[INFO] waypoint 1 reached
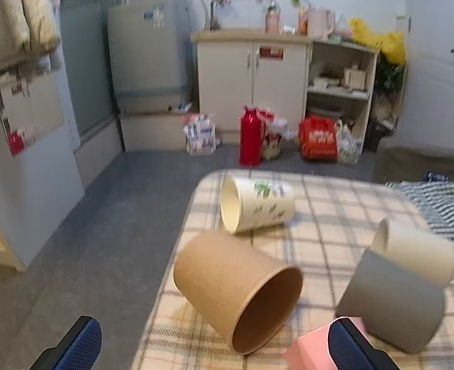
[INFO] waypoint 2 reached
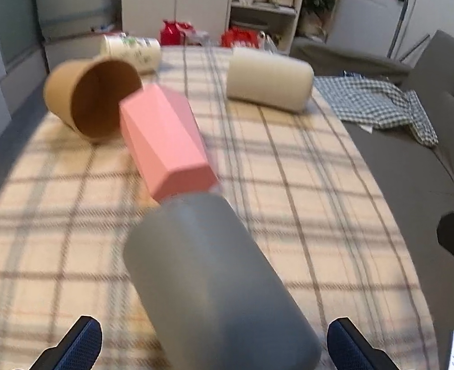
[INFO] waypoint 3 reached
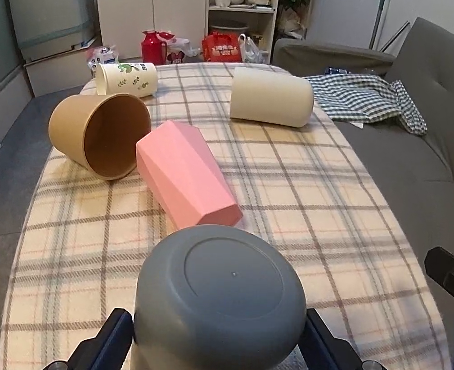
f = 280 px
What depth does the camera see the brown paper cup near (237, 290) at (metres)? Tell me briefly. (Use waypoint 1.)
Approximately 0.183 m.
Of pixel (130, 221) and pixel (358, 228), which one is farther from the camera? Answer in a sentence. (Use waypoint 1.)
The more distant is pixel (130, 221).
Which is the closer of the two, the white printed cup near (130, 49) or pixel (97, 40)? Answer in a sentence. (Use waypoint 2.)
It's the white printed cup near (130, 49).
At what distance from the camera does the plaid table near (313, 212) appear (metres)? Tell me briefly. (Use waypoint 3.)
About 0.264 m.
